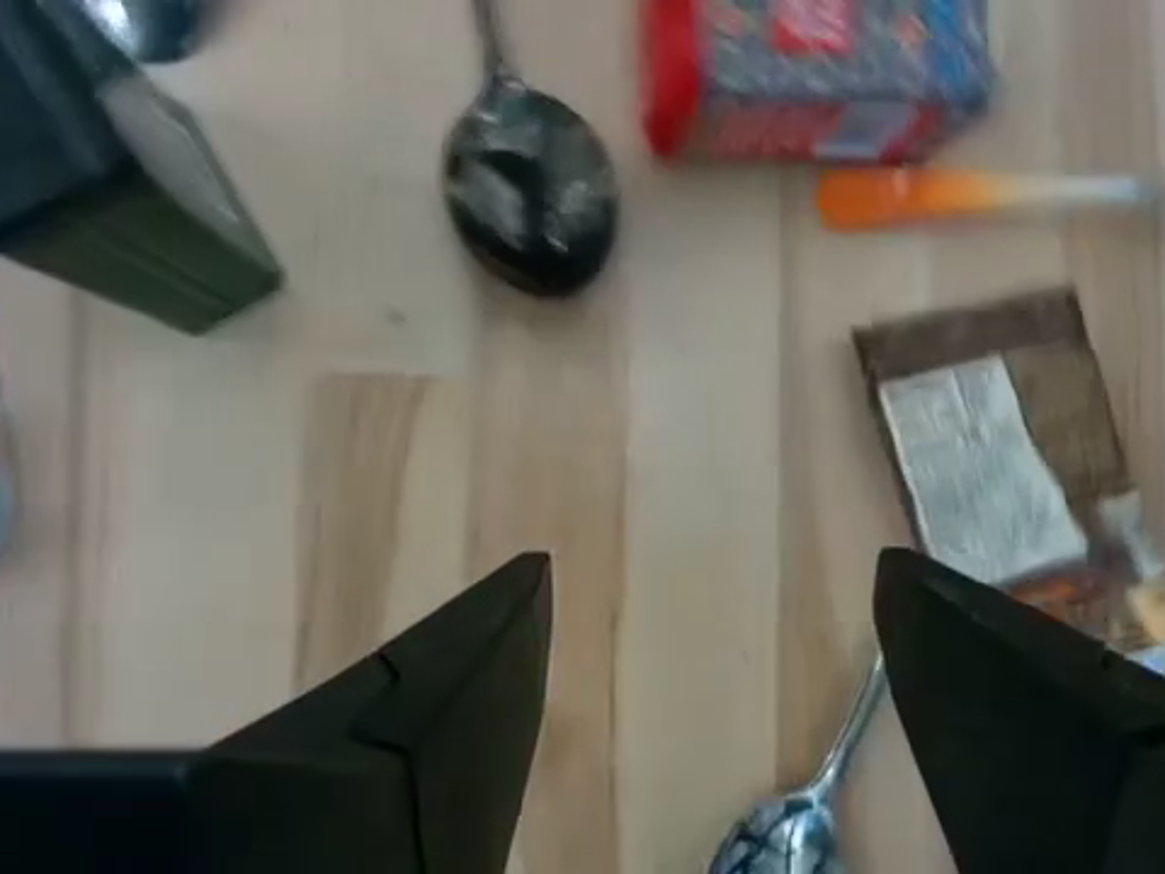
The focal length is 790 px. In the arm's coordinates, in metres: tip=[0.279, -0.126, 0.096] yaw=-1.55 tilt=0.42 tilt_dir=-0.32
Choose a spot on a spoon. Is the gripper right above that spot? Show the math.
Spoon: pixel (527, 161)
Spot straight below the gripper: (624, 531)
Offset right in the image ≈ -0.027 m
Offset up in the image ≈ 0.092 m
Image right, in the arm's axes = (cos(yaw), sin(yaw)) = (cos(-1.55), sin(-1.55)) = (0.021, -1.000)
Image up, in the arm's axes = (-sin(yaw), cos(yaw)) = (1.000, 0.021)
Move = offset right × image right + offset up × image up = -0.027 × (0.021, -1.000) + 0.092 × (1.000, 0.021) = (0.091, 0.029) m
Target = tip + move = (0.279, -0.126) + (0.091, 0.029) = (0.370, -0.097) m
Length of the move = √(0.091² + 0.029²) = 0.096 m
Lined up (within 0.02 m)? 0.096 ≥ 0.02, so no
